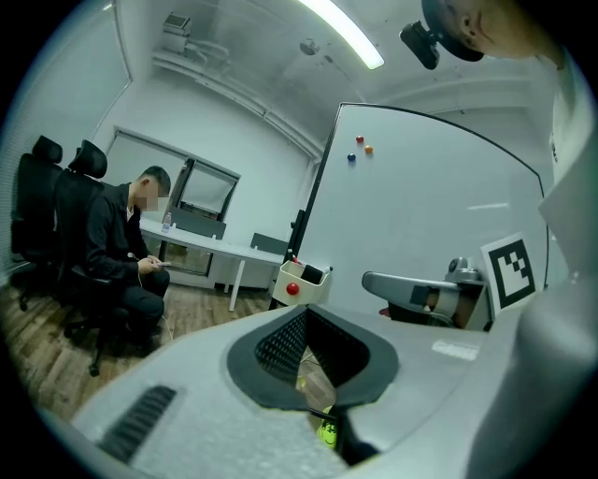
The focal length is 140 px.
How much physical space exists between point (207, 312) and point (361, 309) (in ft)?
5.505

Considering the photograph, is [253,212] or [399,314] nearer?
[399,314]

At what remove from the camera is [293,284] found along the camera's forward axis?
33.4 cm

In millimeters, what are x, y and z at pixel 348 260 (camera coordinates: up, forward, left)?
(-69, 403, -140)

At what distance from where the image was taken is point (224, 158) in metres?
1.750

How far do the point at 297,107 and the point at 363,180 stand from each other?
7.970 feet

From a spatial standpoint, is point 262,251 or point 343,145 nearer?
point 343,145

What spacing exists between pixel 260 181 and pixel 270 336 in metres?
2.373

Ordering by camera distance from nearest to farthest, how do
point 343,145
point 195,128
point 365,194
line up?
point 365,194, point 343,145, point 195,128

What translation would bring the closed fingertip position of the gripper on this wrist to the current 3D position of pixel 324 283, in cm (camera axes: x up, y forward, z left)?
(-7.7, 27.0, -5.6)

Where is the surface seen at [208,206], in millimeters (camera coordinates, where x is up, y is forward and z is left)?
(485, 1942, 1447)

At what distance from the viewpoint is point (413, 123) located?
0.382m

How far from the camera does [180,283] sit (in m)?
1.625

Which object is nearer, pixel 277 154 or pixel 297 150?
pixel 277 154

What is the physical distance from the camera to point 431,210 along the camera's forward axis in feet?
1.103

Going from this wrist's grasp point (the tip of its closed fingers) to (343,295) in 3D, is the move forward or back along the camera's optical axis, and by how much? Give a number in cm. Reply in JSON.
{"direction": "forward", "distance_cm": 28.3}

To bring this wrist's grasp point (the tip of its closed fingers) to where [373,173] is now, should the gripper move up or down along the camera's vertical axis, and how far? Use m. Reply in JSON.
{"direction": "up", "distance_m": 0.265}

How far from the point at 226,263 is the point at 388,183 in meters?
2.225

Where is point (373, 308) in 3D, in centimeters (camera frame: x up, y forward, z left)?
(-20.4, 35.7, -20.5)

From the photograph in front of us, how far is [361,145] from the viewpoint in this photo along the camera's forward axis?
0.445 meters

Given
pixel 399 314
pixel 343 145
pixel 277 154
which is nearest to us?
pixel 399 314

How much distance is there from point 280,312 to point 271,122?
8.445ft

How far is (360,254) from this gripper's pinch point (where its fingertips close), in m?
0.329

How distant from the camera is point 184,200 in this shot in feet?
5.594

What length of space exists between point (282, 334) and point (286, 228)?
2519mm

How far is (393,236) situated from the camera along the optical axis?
1.208ft

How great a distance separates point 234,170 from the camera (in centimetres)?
187.0
